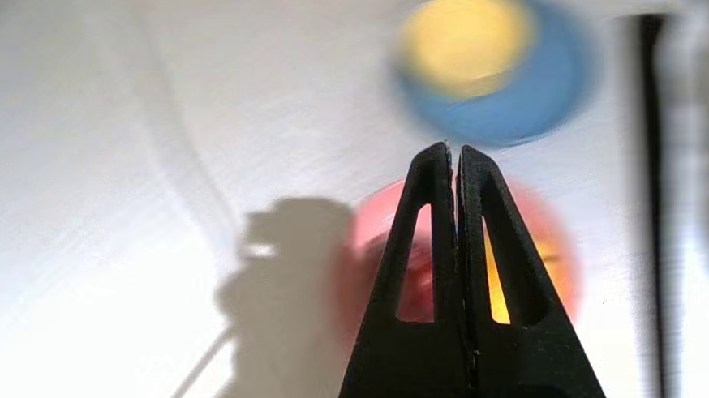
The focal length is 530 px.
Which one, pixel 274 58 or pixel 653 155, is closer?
pixel 653 155

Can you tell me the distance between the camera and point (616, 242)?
434 millimetres

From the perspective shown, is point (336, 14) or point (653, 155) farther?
point (336, 14)

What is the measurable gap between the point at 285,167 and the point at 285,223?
0.06 m

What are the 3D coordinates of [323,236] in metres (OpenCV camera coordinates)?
(-0.027, 0.034, 0.488)

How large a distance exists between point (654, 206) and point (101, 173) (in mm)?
540

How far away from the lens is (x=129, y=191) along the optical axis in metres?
0.55

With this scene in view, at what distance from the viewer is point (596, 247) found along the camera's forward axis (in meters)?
0.44

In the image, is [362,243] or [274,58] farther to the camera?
[274,58]

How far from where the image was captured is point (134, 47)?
2.133ft

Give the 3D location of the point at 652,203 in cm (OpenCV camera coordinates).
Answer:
(26.1, 0.4, 44.2)

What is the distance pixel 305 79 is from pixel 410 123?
0.13m

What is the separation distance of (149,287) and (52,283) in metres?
0.10

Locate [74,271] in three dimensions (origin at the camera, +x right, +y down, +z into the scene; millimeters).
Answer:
(-264, 69, 523)

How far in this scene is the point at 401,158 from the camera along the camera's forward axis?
0.51 metres

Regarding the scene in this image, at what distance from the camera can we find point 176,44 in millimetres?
640

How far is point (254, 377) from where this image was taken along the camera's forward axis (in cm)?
44.3

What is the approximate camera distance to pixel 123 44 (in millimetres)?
657

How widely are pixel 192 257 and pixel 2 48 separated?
0.42m

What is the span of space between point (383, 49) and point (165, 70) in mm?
252

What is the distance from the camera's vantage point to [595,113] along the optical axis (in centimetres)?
49.6
